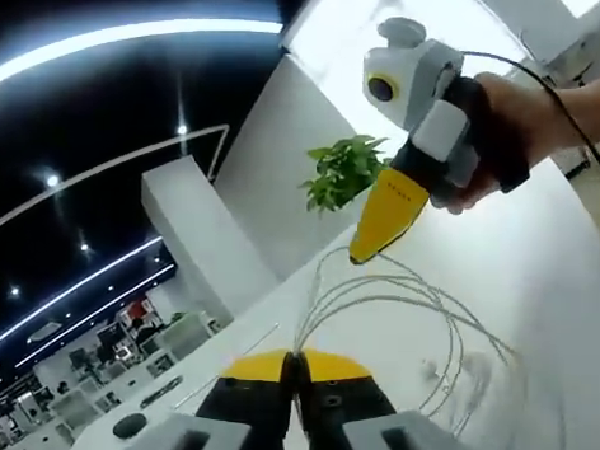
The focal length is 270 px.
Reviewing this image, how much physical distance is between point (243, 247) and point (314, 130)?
1.524 metres

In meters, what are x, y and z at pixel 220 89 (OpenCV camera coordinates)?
(-0.902, -1.565, 2.733)

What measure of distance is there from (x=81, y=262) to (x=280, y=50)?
4.372 m

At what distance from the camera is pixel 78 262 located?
3272 millimetres

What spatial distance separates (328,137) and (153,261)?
14.809ft

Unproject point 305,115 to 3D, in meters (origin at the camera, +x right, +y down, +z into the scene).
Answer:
(0.069, -1.199, 2.774)

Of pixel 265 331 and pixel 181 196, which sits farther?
pixel 181 196

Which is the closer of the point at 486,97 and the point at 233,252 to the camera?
the point at 486,97

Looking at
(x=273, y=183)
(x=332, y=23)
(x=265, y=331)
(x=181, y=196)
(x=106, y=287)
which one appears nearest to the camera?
(x=265, y=331)

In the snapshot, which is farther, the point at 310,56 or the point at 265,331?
the point at 310,56

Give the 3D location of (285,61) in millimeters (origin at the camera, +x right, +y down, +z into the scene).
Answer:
(-147, -1825, 2614)

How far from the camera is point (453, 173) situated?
13.6 cm

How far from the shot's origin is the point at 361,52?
83.65 inches

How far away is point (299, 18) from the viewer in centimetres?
225.6

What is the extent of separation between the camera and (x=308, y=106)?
8.876 ft

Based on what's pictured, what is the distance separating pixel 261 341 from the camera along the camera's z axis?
0.490 m

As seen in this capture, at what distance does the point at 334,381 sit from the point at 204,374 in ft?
1.757

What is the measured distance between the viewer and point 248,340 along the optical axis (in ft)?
1.857

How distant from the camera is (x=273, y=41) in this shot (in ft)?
8.179

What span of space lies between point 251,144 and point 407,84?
11.574 feet

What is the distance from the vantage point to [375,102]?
0.667ft

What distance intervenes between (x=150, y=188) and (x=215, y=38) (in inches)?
69.25

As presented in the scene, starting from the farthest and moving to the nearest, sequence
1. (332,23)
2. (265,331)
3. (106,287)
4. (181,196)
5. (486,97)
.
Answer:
(106,287)
(181,196)
(332,23)
(265,331)
(486,97)
